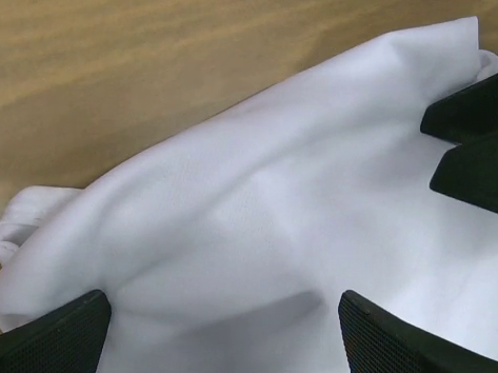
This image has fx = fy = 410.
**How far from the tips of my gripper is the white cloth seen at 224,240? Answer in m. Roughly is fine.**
0.02 meters.

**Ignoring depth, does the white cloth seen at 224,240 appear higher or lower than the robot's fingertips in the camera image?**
Higher.

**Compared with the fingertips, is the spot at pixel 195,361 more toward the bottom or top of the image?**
Bottom.

